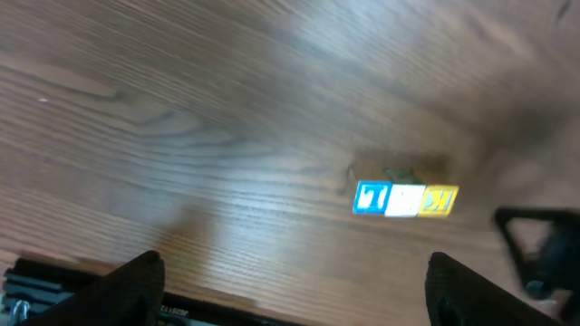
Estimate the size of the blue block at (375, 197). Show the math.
Physical span ≈ 2.9 cm
Edge pixels: (355, 196), (388, 198)
Apparent span = √((388 − 355)² + (198 − 196)²) = 33 px
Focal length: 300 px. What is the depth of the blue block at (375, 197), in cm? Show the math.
Depth = focal length × physical span ÷ apparent span = 300 × 2.9 ÷ 33 = 26.4 cm
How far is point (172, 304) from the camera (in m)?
0.305
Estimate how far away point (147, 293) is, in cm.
8.5
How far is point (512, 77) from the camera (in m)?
0.247
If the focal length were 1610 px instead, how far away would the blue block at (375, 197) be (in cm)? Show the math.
Depth = focal length × physical span ÷ apparent span = 1610 × 2.9 ÷ 33 = 141.5 cm
